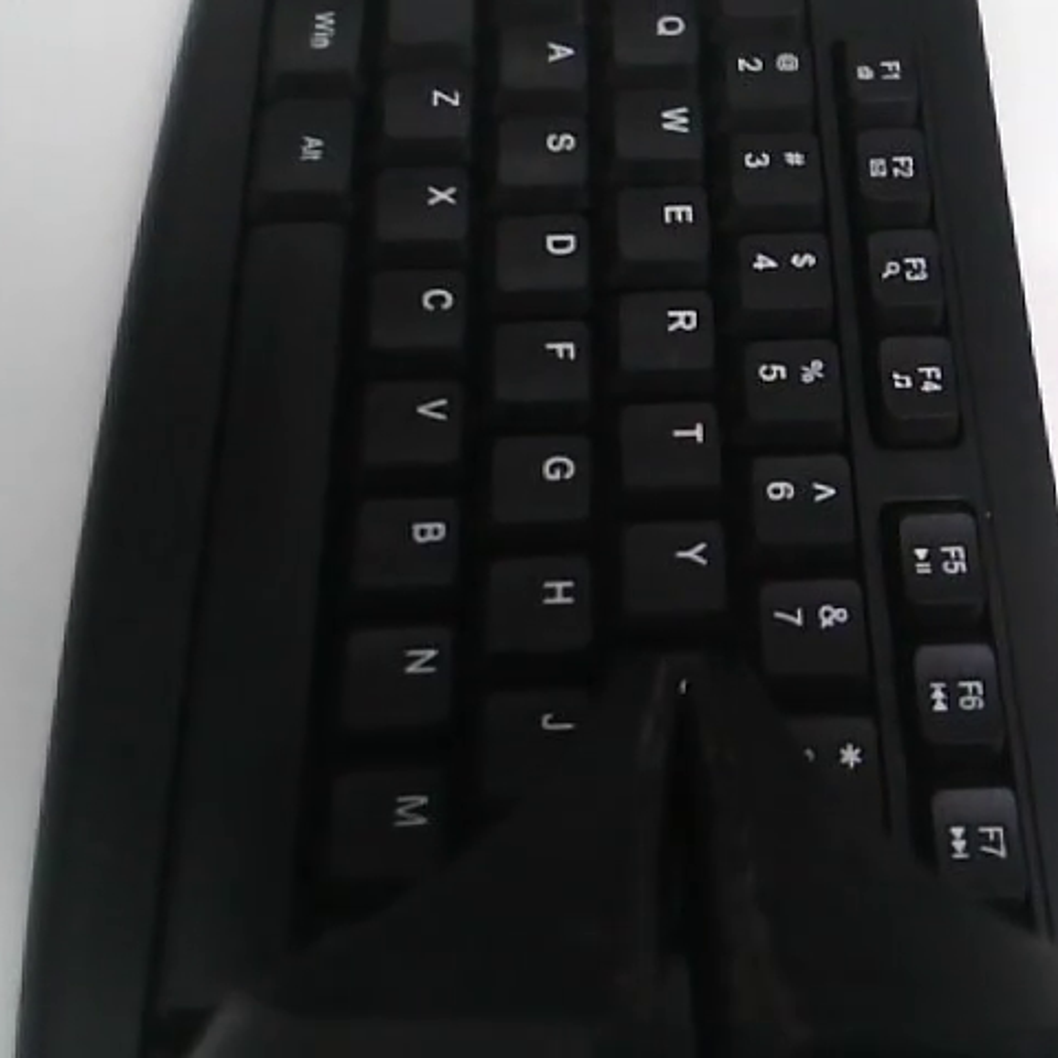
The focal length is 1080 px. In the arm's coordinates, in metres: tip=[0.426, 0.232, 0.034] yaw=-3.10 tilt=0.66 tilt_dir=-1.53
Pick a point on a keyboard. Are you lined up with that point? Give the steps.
Keyboard: pixel (560, 355)
Where the gripper would land if it went straight down: (672, 794)
Error right in the image: about -0.018 m
Error up in the image: about 0.064 m
Image right, in the arm's axes = (cos(yaw), sin(yaw)) = (cos(-3.10), sin(-3.10)) = (-0.999, -0.042)
Image up, in the arm's axes = (-sin(yaw), cos(yaw)) = (0.042, -0.999)
Move = error right * image right + error up * image up = -0.018 * (-0.999, -0.042) + 0.064 * (0.042, -0.999) = (0.021, -0.063) m
New position = tip + move = (0.426, 0.232) + (0.021, -0.063) = (0.447, 0.169) m
Length of the move = sqrt(0.021^2 + (-0.063)^2) = 0.066 m
Lined up (within 0.02 m)? 0.066 >= 0.02, so no
